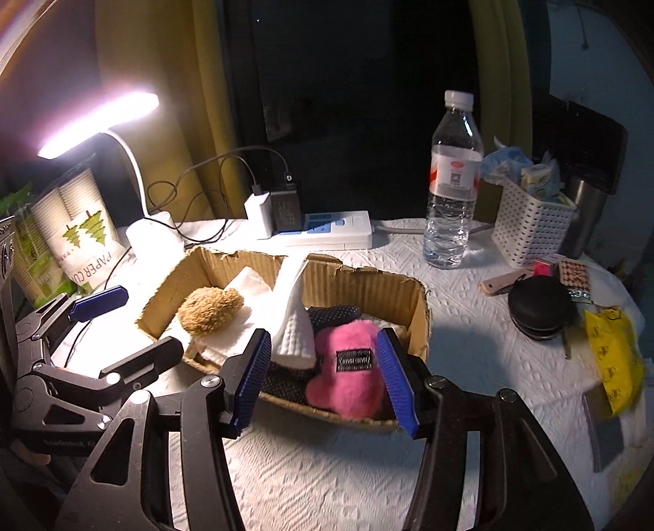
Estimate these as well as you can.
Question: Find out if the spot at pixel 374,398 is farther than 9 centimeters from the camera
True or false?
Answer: True

